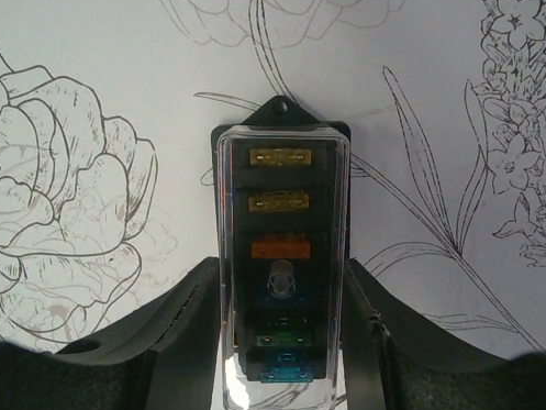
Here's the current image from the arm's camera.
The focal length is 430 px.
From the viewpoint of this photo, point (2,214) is 180 mm away.
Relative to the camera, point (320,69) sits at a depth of 164 mm.
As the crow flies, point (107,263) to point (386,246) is 118 mm.
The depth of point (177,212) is 178 mm.
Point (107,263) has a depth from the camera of 184 mm.
